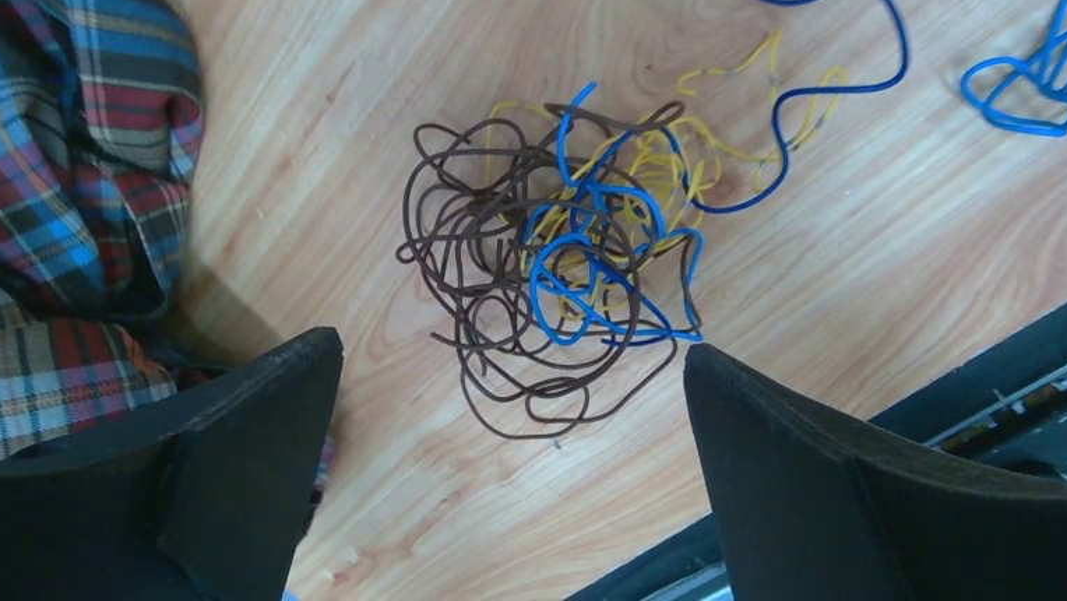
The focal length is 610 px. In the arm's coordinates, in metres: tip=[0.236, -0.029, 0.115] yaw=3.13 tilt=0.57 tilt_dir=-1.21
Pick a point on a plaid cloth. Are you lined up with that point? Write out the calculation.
Plaid cloth: pixel (56, 97)
Going straight down, the gripper lands at: (569, 241)
Error right in the image ≈ -0.202 m
Error up in the image ≈ 0.050 m
Image right, in the arm's axes = (cos(yaw), sin(yaw)) = (cos(3.13), sin(3.13)) = (-1.000, 0.012)
Image up, in the arm's axes = (-sin(yaw), cos(yaw)) = (-0.012, -1.000)
Move = error right · image right + error up · image up = -0.202 · (-1.000, 0.012) + 0.050 · (-0.012, -1.000) = (0.201, -0.052) m
Goal = tip + move = (0.236, -0.029) + (0.201, -0.052) = (0.437, -0.081) m
Length of the move = √(0.201² + (-0.052)²) = 0.208 m
Lined up (within 0.02 m)? 0.208 ≥ 0.02, so no
